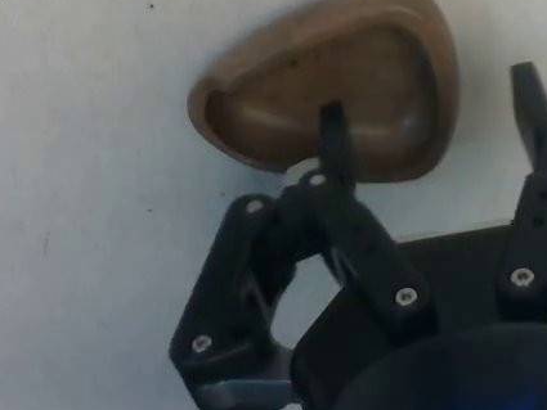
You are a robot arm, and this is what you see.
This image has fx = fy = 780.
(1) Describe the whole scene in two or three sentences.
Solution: A black gripper with visible screws fills much of the lower and right parts of the view. Beyond it, a rounded, wood-like dish sits on a pale surface with a few small dark specks. A dark, flat-looking item is partly hidden behind the gripper at the lower right.
(2) From the camera's point of view, which is nearer: the surface at (384, 185) or the surface at (506, 43)?
Solution: surface at (506, 43)
(3) What is the distance between the camera and the surface at (142, 307)? Give it in cm. Digits only.
Solution: 37.7
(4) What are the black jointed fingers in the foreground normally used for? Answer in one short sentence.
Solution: They are used to grip and pick up objects.
(5) Compute the depth of the surface at (370, 149) in camera coordinates. Give it in cm. Digits only.
Solution: 30.4
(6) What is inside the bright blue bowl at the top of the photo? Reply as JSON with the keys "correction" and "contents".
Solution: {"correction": "The bowl is brown, not bright blue.", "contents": "No separate item is clearly visible inside it."}
